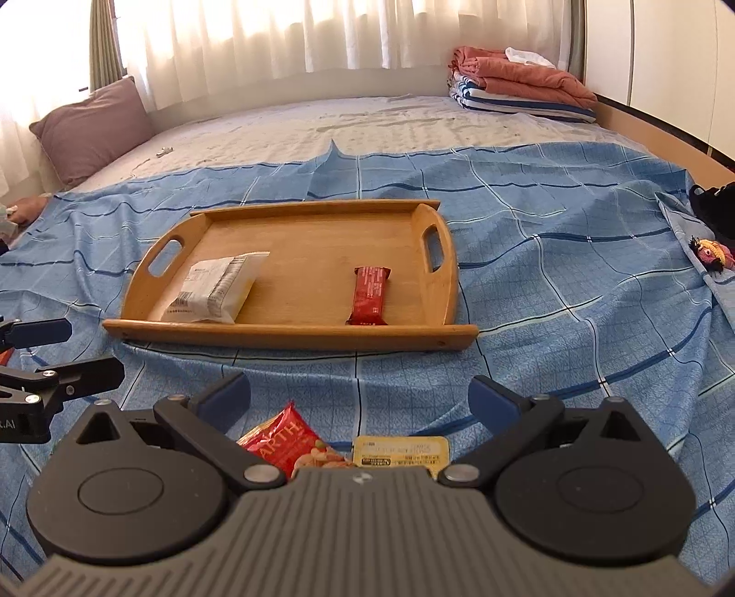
[request] Do you have the red bar in sight? (Y/N)
[reply] Y
[request] Calculate the distance from point (135, 46) to the red pouch located at (280, 438). Answer in centimeters. Round it.
[reply] 201 centimeters
[request] What's the range from the camera to point (427, 133) (centimeters)? Round it.
[reply] 83 centimeters
[request] I'd like the distance from the camera to point (135, 170). Answer in centimeters. Round it.
[reply] 90 centimeters
[request] How far off is the blue checked bedspread located at (551, 294) from whoever took this picture (centimeters)? Round it.
[reply] 32 centimeters
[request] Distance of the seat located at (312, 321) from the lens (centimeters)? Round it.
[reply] I can't tell, because I don't see any seat.
[request] What's the distance to the white packet from the camera position (centimeters)? Round it.
[reply] 30 centimeters
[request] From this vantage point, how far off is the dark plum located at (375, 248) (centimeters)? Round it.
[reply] I don't see a dark plum.
